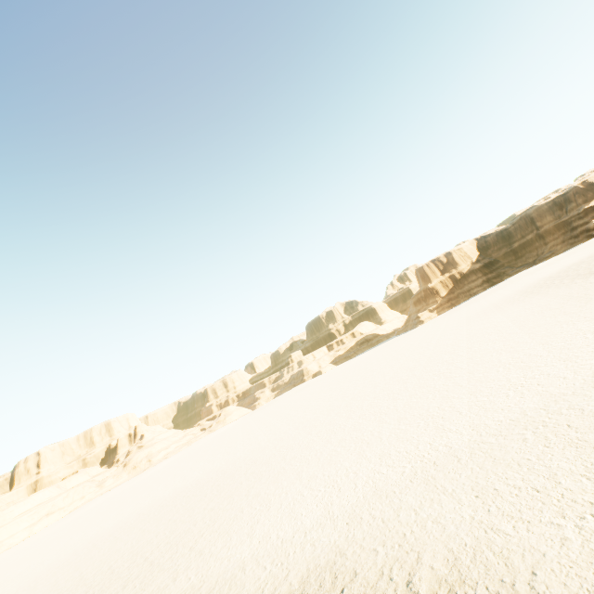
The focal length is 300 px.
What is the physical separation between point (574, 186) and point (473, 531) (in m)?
91.6

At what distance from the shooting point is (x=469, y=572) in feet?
17.2

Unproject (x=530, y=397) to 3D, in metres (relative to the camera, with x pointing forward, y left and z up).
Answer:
(10.29, -8.09, -3.49)

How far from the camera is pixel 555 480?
624cm

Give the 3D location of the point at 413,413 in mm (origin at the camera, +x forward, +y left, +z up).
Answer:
(14953, -5864, -5864)

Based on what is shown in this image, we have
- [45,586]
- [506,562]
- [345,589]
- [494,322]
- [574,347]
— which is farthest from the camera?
[494,322]

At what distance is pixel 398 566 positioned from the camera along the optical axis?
6148 millimetres

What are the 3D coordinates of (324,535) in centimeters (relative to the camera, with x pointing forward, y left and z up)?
(858, -79, -690)

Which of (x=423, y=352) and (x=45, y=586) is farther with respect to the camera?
(x=423, y=352)

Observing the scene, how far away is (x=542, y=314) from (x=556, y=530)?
21.3 meters

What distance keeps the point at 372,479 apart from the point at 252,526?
17.3ft

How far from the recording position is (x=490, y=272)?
78.6 meters

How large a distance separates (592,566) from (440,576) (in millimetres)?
2339

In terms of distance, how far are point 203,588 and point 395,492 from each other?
6.62 m

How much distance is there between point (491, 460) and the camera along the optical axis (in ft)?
26.2

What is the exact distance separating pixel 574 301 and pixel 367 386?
17.9 m

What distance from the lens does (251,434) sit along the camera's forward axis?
132 feet

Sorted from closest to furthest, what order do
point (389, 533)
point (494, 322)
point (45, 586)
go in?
point (389, 533)
point (45, 586)
point (494, 322)

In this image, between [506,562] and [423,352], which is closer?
[506,562]

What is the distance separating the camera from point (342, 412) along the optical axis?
24.2 meters

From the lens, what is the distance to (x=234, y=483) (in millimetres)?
19828

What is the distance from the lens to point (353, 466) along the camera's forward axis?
12.4m

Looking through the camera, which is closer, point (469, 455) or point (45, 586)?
point (469, 455)
